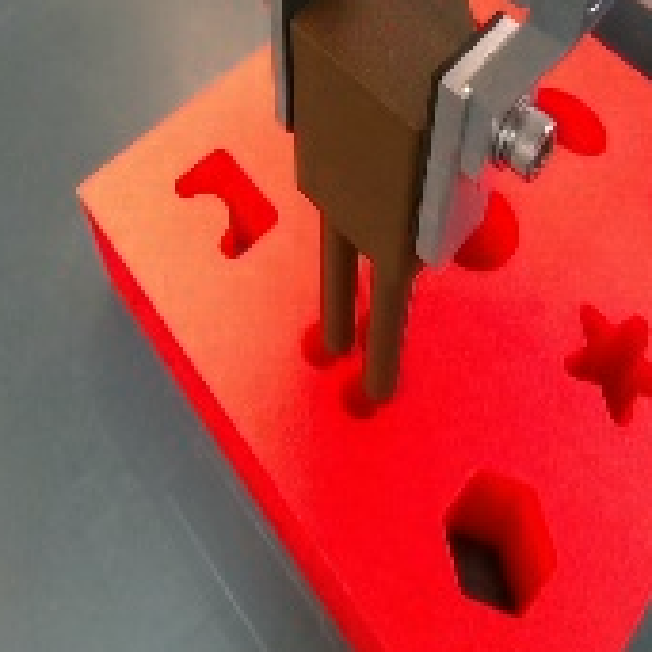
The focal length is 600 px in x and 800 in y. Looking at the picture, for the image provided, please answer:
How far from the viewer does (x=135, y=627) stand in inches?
8.92

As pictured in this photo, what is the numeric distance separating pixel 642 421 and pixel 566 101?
0.126 metres

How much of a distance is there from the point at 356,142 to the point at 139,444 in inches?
6.51

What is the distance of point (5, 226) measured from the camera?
298 mm

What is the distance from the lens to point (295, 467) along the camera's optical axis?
0.200 meters

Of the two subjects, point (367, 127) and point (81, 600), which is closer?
point (367, 127)

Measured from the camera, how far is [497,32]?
106 millimetres

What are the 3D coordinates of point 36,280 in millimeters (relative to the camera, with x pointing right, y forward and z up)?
(-139, 286, 17)

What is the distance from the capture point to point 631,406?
21.2 cm

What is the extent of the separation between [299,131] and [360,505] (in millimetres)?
95

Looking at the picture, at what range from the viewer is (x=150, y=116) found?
331 mm

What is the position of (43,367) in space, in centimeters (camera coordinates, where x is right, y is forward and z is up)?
(-12.6, 26.8, -1.4)

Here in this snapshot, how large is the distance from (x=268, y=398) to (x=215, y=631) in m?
0.071

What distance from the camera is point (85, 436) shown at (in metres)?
0.256

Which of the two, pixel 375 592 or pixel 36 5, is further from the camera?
pixel 36 5

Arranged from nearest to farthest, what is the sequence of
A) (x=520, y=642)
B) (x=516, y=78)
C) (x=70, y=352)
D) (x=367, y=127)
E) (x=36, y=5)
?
(x=516, y=78)
(x=367, y=127)
(x=520, y=642)
(x=70, y=352)
(x=36, y=5)

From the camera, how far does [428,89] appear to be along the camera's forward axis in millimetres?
120

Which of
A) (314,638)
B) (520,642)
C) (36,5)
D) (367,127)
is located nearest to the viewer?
(367,127)

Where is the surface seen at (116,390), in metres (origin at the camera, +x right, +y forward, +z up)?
(-0.092, 0.264, -0.021)

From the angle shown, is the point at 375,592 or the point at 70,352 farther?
the point at 70,352

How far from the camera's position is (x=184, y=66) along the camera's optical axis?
0.348 metres

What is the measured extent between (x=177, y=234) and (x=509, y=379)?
0.134 metres

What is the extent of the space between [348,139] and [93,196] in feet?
0.502
